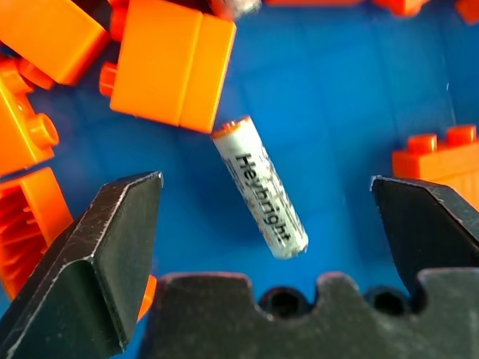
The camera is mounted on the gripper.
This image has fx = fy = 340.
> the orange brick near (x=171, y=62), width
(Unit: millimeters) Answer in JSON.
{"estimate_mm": 30}
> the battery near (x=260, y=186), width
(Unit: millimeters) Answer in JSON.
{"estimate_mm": 14}
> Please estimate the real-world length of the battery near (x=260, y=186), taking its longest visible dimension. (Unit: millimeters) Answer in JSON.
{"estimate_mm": 51}
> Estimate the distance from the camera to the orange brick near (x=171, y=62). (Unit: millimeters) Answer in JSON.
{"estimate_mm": 97}
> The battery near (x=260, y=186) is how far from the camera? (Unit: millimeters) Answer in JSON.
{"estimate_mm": 109}
